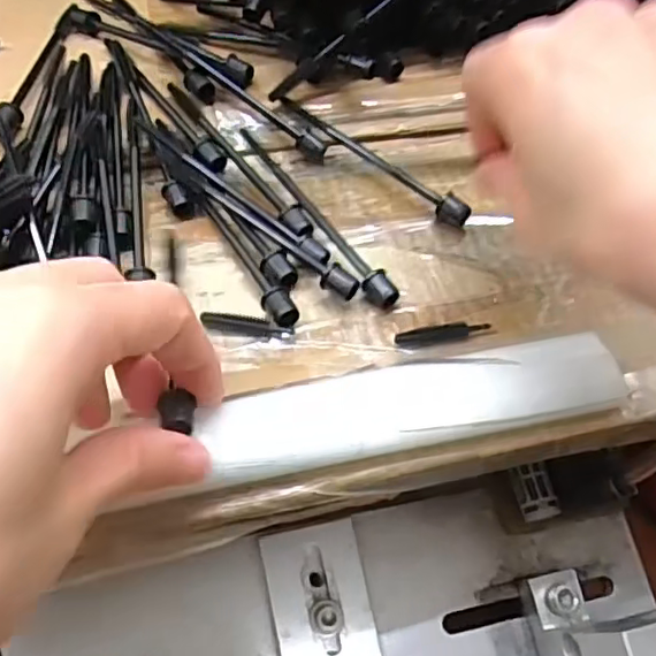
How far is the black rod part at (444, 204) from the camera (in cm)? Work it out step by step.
Endpoints: (286, 97), (464, 226)
Real span ≈ 9.2 cm
Span in pixels = √((464 - 286)² + (226 - 97)²) = 220 px
Focal length ≈ 690 px
Distance from the camera = focal length · real span / span in pixels = 690 · 9.2 / 220 = 28.9 cm
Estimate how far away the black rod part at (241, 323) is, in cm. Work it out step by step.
Endpoints: (201, 321), (293, 331)
Real span ≈ 3.3 cm
Span in pixels = √((293 - 201)² + (331 - 321)²) = 93 px
Distance from the camera = focal length · real span / span in pixels = 690 · 3.3 / 93 = 24.5 cm
